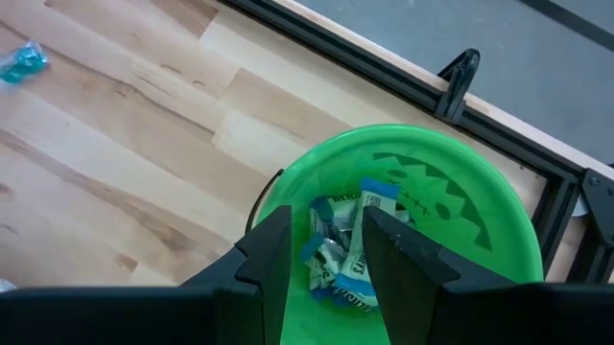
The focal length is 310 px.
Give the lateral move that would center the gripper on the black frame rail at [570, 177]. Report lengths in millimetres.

right 250 millimeters

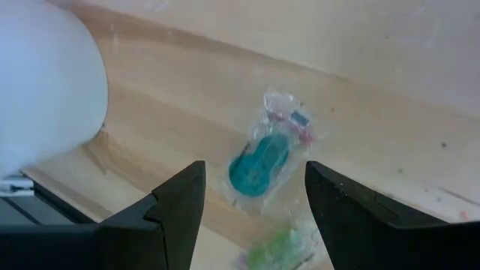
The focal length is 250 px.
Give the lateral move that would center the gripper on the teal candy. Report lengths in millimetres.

left 3 millimeters

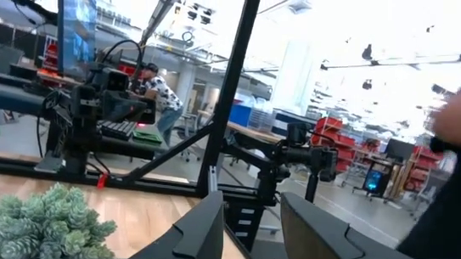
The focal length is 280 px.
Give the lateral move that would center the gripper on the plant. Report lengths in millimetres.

left 200 millimeters

